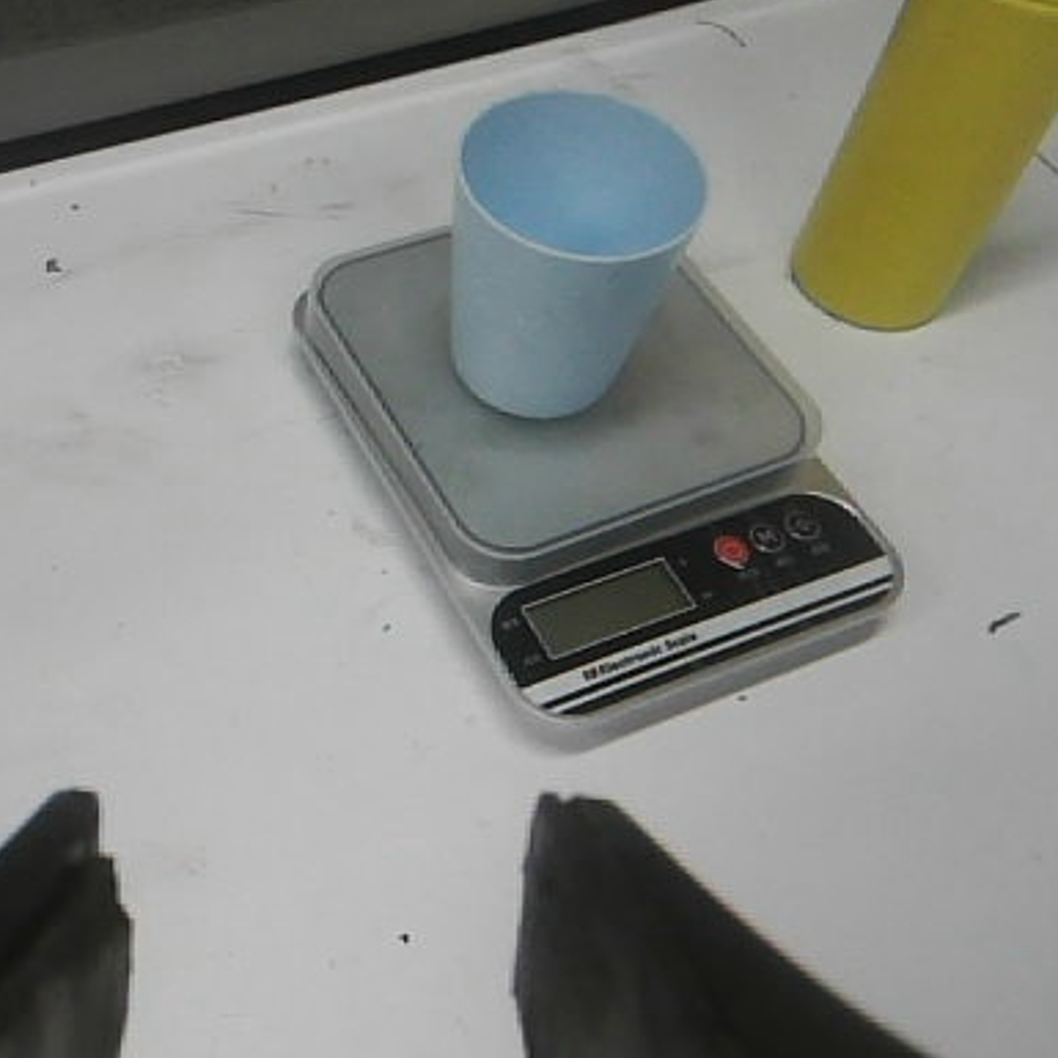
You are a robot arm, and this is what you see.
- Suppose a robot labels objects in order along a horizontal pass, and the bottle at (982, 61) gets a later label than the cup. Did it start at the left or right?
(A) left
(B) right
- (A) left
- If I drag the cup straight away from the bottle at (982, 61), which way does it move in the image, left or right?
(A) right
(B) left
- (B) left
